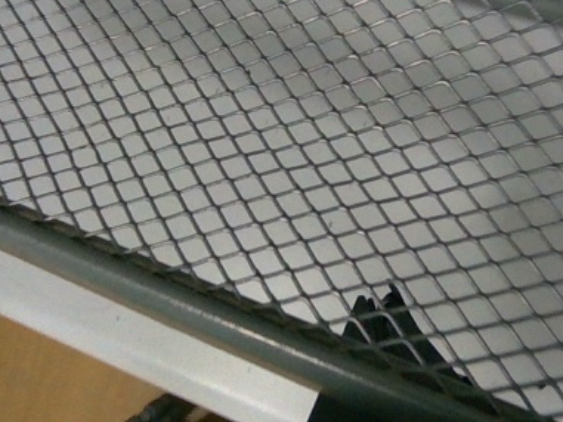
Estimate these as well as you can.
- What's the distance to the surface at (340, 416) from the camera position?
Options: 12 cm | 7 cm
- 7 cm
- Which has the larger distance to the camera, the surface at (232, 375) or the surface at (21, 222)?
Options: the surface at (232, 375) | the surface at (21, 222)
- the surface at (232, 375)
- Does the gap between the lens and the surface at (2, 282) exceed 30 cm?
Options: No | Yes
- No
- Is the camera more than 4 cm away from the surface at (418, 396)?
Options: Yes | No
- Yes
